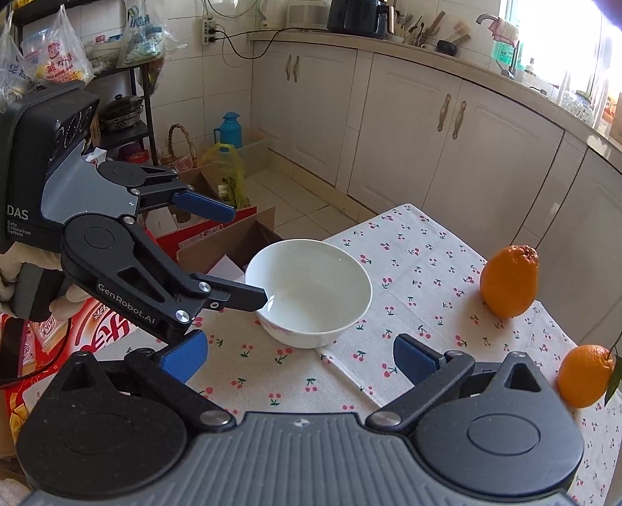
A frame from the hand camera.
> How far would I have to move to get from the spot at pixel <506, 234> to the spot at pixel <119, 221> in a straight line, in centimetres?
104.6 centimetres
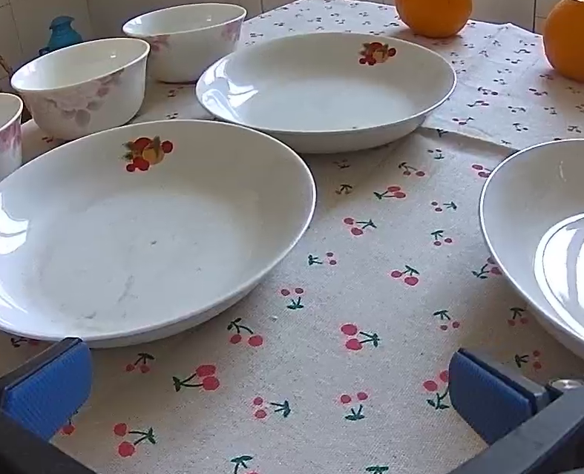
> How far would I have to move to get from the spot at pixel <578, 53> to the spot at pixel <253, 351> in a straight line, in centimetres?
38.5 centimetres
